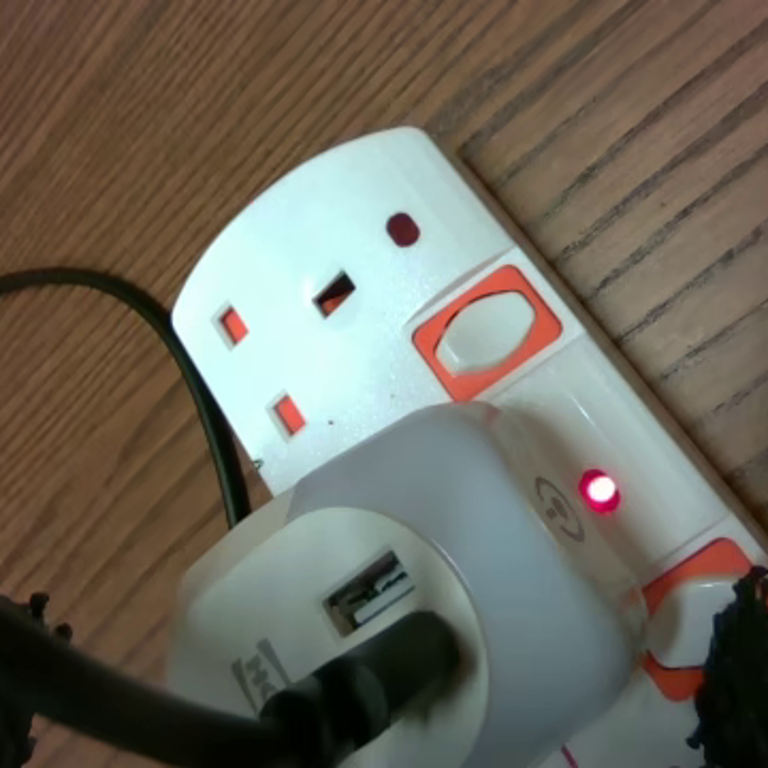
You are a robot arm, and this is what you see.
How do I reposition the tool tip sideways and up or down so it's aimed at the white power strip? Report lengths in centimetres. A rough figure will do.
Left by 0 centimetres; up by 3 centimetres
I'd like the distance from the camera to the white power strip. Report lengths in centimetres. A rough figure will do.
Approximately 12 centimetres
